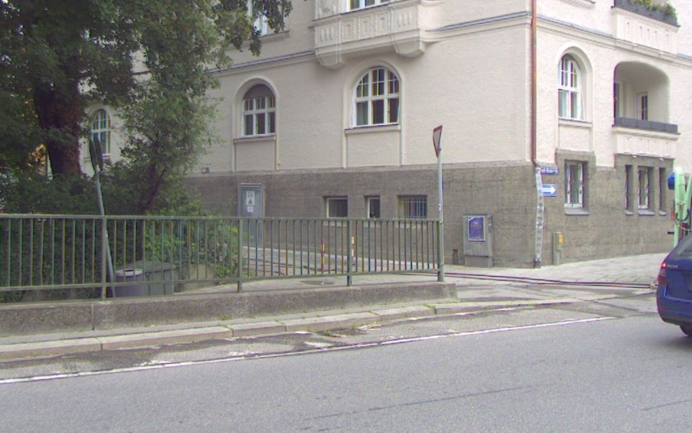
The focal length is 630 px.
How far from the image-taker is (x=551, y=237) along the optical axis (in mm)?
18450

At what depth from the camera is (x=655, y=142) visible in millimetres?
22269

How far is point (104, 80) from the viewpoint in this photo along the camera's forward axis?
15.7 metres

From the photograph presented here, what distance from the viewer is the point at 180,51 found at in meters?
11.1

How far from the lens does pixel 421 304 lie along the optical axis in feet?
31.6

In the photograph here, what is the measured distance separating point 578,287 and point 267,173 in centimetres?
1253

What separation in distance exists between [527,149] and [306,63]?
8.04 meters

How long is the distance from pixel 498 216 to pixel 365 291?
946cm

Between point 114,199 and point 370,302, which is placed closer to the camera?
point 370,302

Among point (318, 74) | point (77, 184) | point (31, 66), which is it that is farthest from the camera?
point (318, 74)

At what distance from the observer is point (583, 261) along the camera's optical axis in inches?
719

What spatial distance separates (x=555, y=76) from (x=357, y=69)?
599 centimetres

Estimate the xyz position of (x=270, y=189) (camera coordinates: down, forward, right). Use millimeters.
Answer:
(-932, 22507, -2730)

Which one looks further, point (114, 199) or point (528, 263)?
point (528, 263)

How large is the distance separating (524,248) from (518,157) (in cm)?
237

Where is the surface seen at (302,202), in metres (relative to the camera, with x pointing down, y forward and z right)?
(-0.47, 21.75, -1.55)

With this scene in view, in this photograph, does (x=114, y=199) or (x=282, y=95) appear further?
(x=282, y=95)

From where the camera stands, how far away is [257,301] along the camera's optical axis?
854 cm

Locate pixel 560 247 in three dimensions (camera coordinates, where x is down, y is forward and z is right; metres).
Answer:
(0.81, 18.99, 6.04)

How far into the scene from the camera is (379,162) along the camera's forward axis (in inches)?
798

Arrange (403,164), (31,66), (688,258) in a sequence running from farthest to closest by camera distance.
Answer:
(403,164), (31,66), (688,258)

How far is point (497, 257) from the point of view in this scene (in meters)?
18.2

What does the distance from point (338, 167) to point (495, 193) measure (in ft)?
17.2
